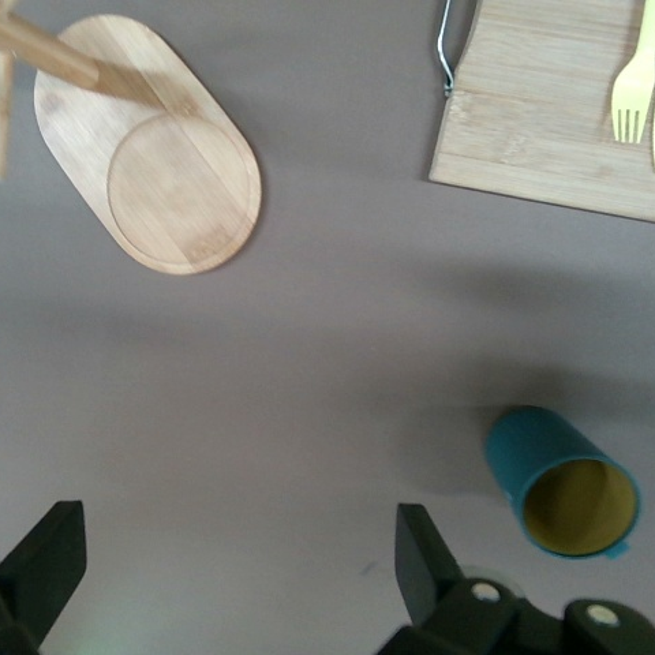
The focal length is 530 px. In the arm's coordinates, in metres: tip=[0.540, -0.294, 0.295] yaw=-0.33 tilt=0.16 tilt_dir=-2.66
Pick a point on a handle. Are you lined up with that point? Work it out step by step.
Handle: at (648, 23)
Spot straight below the gripper: (300, 333)
Offset right in the picture ≈ 0.241 m
Offset up in the picture ≈ 0.221 m
Picture right, in the arm's axes = (cos(yaw), sin(yaw)) = (cos(-0.33), sin(-0.33)) = (0.946, -0.324)
Picture up, in the arm's axes = (-sin(yaw), cos(yaw)) = (0.324, 0.946)
Move = offset right × picture right + offset up × picture up = 0.241 × (0.946, -0.324) + 0.221 × (0.324, 0.946) = (0.300, 0.131) m
Goal = tip + move = (0.540, -0.294) + (0.300, 0.131) = (0.840, -0.163) m
Length of the move = √(0.300² + 0.131²) = 0.327 m
Lined up (within 0.02 m)? 0.327 ≥ 0.02, so no
